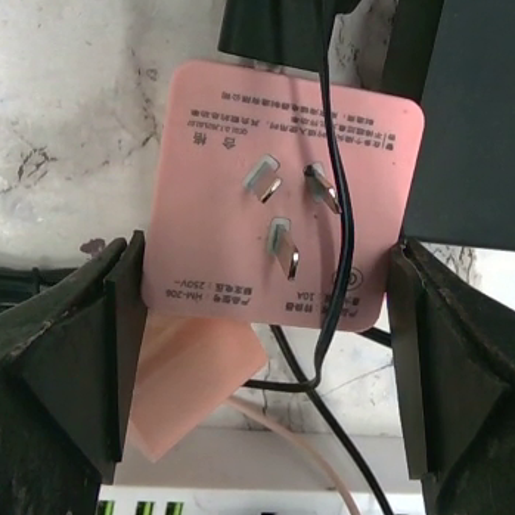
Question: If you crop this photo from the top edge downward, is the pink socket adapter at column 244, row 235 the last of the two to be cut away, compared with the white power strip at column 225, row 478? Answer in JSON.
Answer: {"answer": "no"}

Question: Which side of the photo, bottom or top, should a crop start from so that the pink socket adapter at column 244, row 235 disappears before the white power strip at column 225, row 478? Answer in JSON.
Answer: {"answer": "top"}

